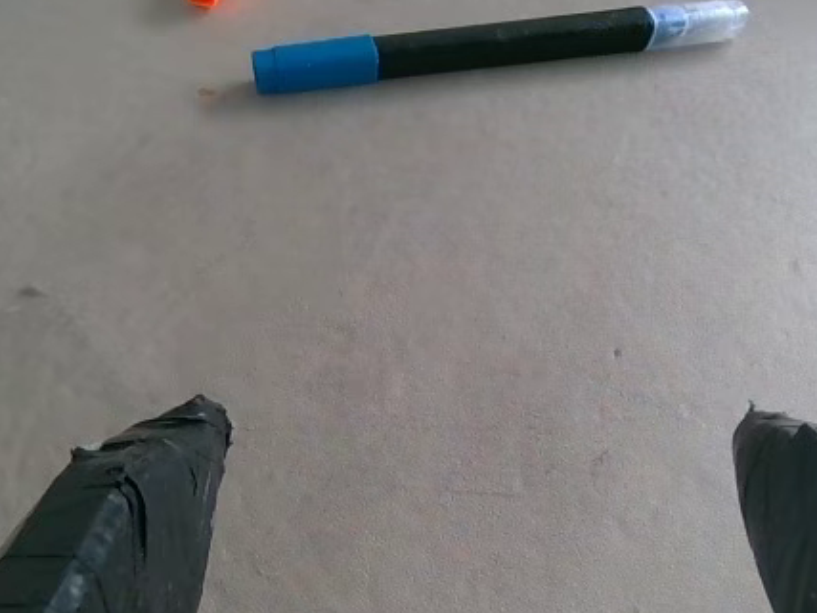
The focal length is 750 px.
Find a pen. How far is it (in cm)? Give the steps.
Location: (360, 58)
Endpoints: (253, 72), (747, 14)
Apparent size = sqrt((747 - 253)^2 + (72 - 14)^2) = 497 px
Real size ≈ 14.2 cm
Distance from the camera = focal length * real size / apparent size = 750 * 14.2 / 497 = 21.4 cm
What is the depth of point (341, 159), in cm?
18.7
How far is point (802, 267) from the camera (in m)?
0.174
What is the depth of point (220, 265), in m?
0.169
